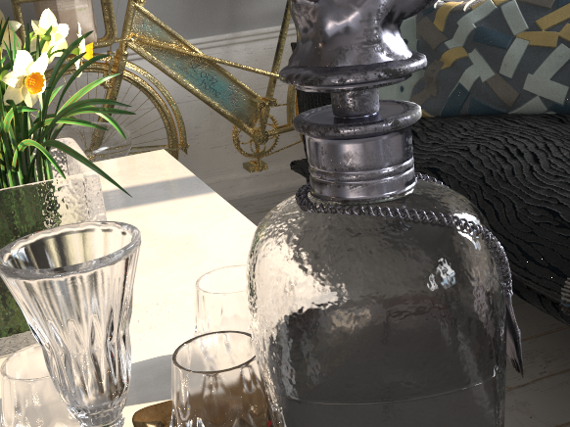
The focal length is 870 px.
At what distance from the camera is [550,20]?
80.4 inches

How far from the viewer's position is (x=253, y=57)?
309 cm

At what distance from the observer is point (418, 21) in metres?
2.25

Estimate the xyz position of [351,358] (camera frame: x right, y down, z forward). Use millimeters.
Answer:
(33, 74, 445)

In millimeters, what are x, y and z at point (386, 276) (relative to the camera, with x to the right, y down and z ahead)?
(50, 31, 436)

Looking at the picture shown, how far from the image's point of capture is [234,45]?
306 cm

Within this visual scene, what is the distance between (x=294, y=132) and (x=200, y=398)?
2622mm

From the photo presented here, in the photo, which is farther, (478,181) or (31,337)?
(478,181)

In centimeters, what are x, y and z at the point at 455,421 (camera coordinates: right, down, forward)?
(9, 11, 46)

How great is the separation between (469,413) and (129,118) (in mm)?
2642

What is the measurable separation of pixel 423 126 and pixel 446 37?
0.78 ft

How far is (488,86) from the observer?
6.86ft

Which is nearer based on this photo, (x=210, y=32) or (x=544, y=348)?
(x=544, y=348)

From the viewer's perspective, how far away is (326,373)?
451mm

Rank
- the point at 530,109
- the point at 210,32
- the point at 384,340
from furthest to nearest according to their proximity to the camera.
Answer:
the point at 210,32, the point at 530,109, the point at 384,340

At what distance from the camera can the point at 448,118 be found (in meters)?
2.16

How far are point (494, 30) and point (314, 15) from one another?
5.74ft

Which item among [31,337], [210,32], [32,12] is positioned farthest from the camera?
[210,32]

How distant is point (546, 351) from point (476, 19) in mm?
819

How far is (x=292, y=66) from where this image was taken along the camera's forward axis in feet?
1.53

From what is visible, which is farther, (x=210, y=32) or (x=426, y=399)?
(x=210, y=32)

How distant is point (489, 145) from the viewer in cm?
190

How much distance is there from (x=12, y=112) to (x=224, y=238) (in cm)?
40
